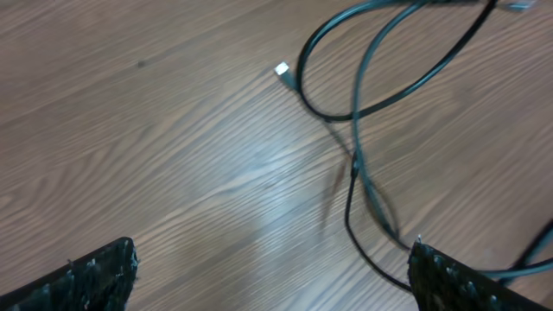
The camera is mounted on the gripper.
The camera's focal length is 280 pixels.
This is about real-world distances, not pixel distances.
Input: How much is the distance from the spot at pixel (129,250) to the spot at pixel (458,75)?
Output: As the crow flies, the spot at pixel (129,250) to the spot at pixel (458,75) is 507 mm.
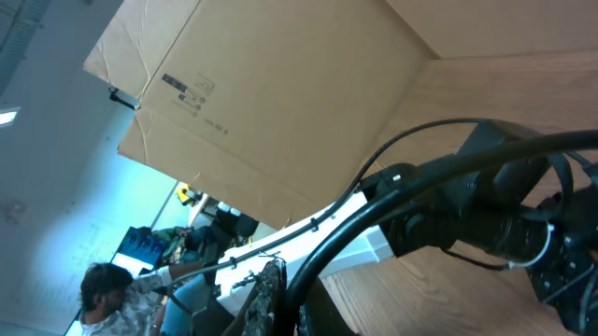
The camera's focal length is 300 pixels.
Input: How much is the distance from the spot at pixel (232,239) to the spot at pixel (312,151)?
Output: As the crow flies, the spot at pixel (232,239) to the spot at pixel (312,151) is 1707 mm.
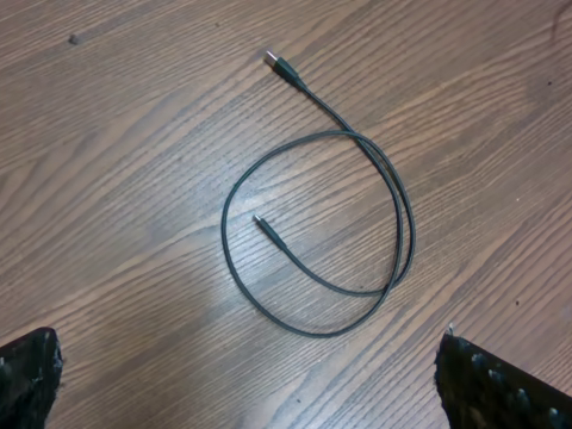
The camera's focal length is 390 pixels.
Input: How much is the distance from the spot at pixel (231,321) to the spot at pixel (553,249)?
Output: As the crow flies, the spot at pixel (231,321) to the spot at pixel (553,249) is 334 mm.
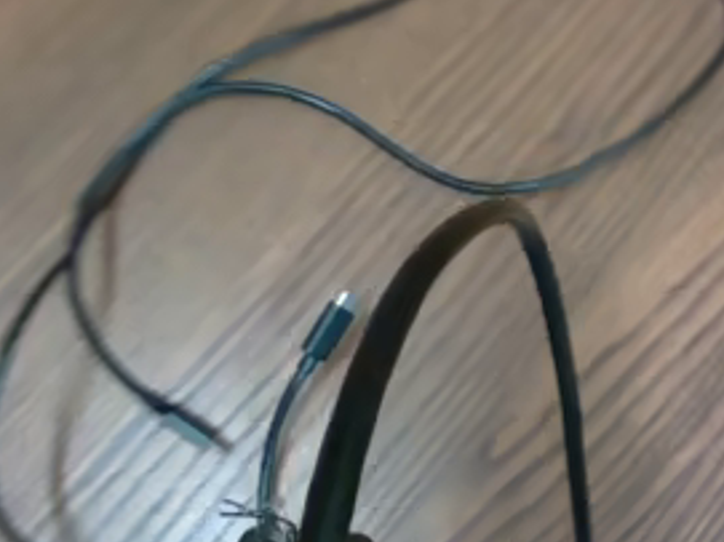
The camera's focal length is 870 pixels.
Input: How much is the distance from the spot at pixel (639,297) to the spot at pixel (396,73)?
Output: As the crow flies, the spot at pixel (639,297) to the spot at pixel (396,73) is 151 mm.
